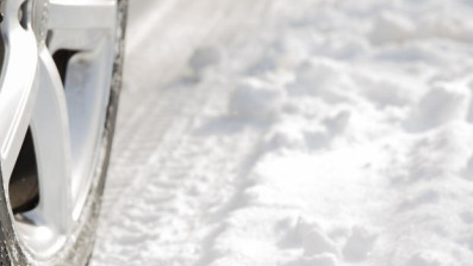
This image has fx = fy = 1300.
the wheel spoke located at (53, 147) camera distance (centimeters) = 117
